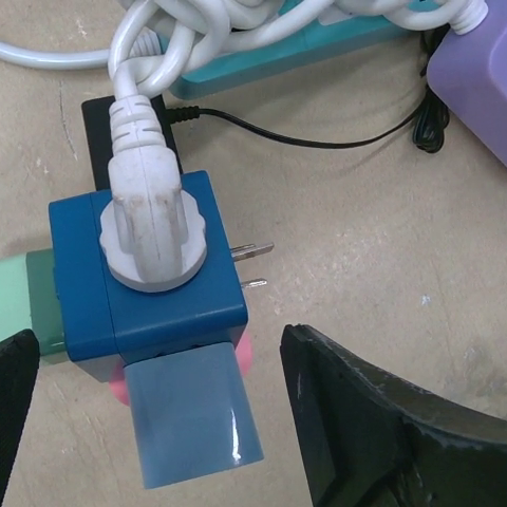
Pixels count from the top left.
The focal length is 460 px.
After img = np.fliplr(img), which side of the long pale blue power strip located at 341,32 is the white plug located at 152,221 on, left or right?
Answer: Right.
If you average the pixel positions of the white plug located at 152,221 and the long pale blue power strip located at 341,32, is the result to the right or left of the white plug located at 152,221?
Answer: Right.
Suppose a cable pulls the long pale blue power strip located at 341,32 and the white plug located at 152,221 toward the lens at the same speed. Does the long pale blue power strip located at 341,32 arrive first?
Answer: No.
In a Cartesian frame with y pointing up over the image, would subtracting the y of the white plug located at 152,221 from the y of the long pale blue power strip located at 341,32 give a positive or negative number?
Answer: Positive.
